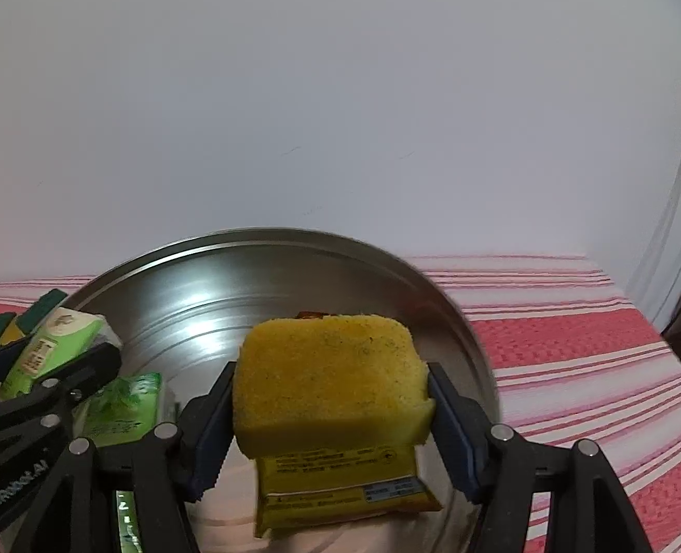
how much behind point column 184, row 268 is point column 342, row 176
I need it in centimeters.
5.8cm.
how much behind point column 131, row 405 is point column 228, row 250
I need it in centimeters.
10.1cm.
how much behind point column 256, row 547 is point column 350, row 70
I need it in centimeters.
12.6cm.
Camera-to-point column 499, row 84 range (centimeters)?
23.2cm.
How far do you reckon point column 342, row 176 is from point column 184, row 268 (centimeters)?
16.1cm.
